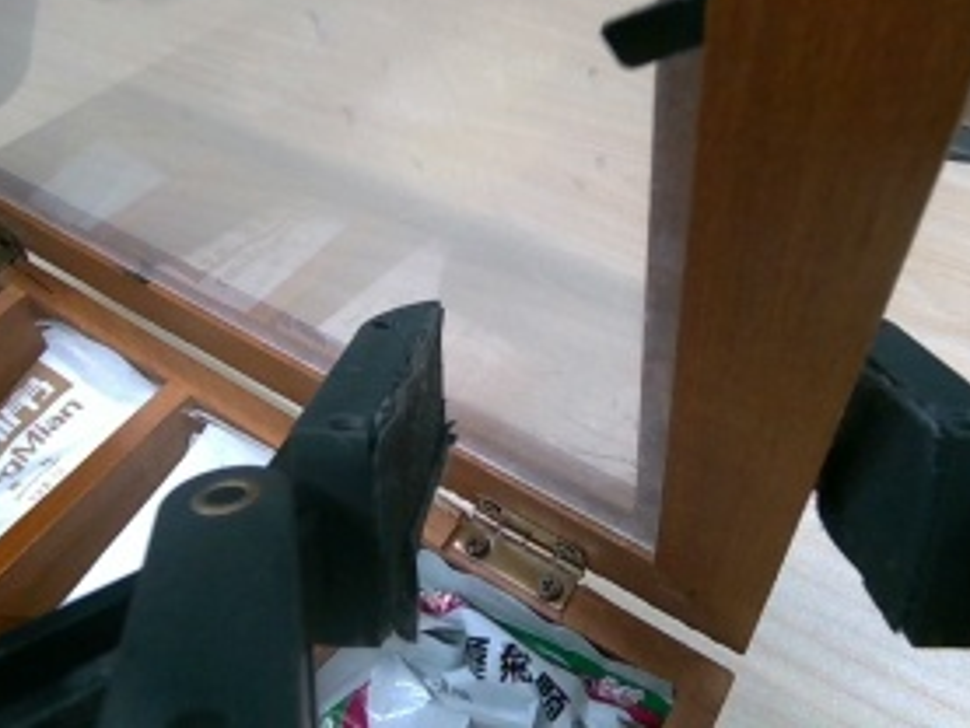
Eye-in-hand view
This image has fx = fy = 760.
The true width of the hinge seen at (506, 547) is 1.3 centimetres.
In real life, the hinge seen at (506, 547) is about 2.5 centimetres long.
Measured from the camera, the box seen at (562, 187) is 7.3 centimetres away.
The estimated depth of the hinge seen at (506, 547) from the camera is 14.2 centimetres.
